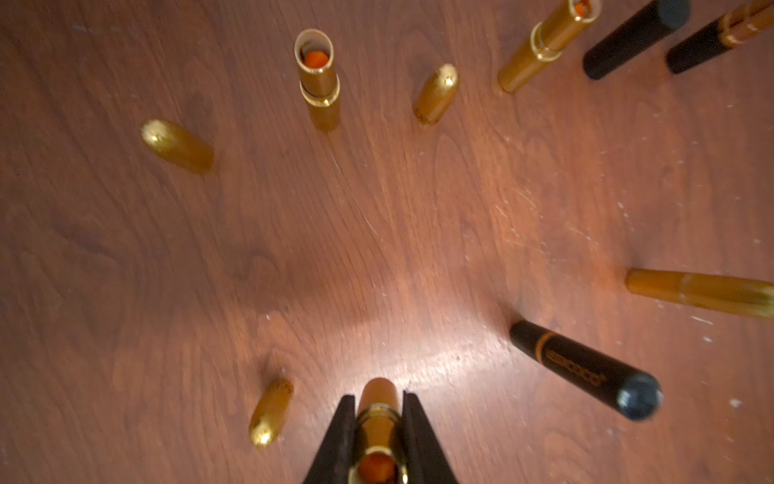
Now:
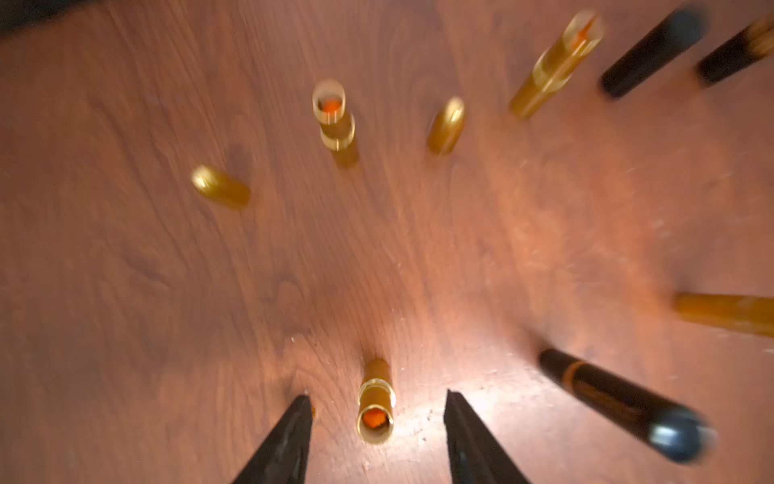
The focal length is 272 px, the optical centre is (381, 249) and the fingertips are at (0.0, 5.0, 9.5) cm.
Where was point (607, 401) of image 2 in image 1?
[573, 368]
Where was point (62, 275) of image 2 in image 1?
out of view
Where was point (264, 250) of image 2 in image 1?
[233, 220]
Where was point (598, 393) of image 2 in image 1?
[565, 361]
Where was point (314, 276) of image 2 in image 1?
[290, 250]
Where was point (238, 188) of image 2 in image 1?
[199, 148]
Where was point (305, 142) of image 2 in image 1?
[278, 98]
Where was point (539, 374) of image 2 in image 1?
[509, 344]
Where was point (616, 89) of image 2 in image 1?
[596, 70]
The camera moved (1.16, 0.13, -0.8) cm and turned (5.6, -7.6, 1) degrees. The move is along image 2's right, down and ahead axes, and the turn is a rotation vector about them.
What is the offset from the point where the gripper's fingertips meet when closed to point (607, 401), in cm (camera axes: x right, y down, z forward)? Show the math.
Same point in image 1: (573, 368)
Lens distortion: small
Without the rotation = (573, 368) rotated by (-5.6, 7.6, -1) degrees = (649, 414)
Disparity in x = 649 - 607 = 42 px
Pixels from centre = 649 - 381 = 268 px
Depth = (focal length · move right - pixels from centre · move ahead) / disparity = (272 · 1.16 - 268 · (-0.8)) / 42 = (315.52 - (-214.4)) / 42 = 529.92 / 42 = 12.6 cm
Right of the camera ≈ 10.6 cm
Down from the camera ≈ 6.6 cm
From the fingertips = (right, down, depth) - fingertips = (10.6, 6.6, 12.6) - (0.0, 5.0, 9.5) = (10.6, 1.6, 3.1) cm
If I closed now, would that point be between the fingertips? no
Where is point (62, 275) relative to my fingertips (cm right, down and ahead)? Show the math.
Same point in image 1: out of view, so can't triangulate
Depth ≈ 19.3 cm
Right of the camera ≈ -22.7 cm
Down from the camera ≈ 1.7 cm
From the fingertips = (right, down, depth) - fingertips = (-22.7, 1.7, 19.3) - (0.0, 5.0, 9.5) = (-22.7, -3.3, 9.8) cm
If I closed now, would that point be between the fingertips? no
